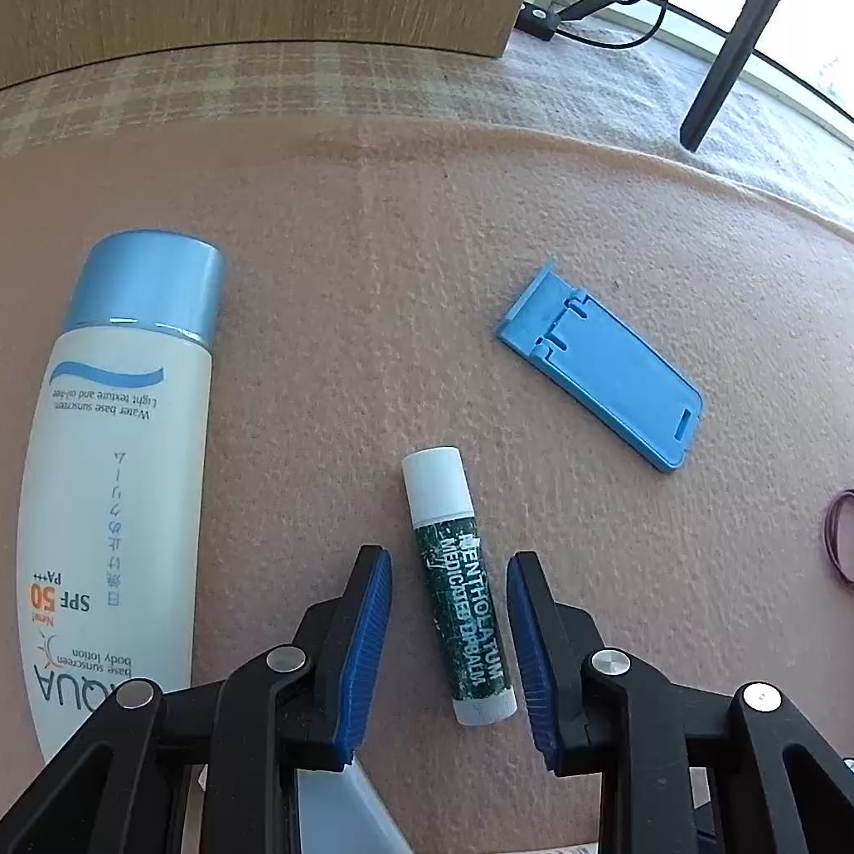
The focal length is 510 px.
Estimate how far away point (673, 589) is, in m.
0.148
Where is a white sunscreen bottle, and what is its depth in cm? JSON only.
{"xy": [116, 494], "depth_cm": 8.9}
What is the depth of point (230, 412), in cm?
12.7
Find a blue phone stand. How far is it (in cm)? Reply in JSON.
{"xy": [605, 378], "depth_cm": 15.8}
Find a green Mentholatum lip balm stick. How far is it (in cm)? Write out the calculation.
Location: (460, 585)
Edge pixels: (430, 592), (488, 579)
Span in pixels = sqrt((488 - 430)^2 + (592 - 579)^2) = 59 px
True span: about 1.4 cm
Distance = focal length * true span / span in pixels = 510 * 1.4 / 59 = 12.1 cm
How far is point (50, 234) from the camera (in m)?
0.125
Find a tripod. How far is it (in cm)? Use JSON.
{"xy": [730, 46], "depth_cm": 19.6}
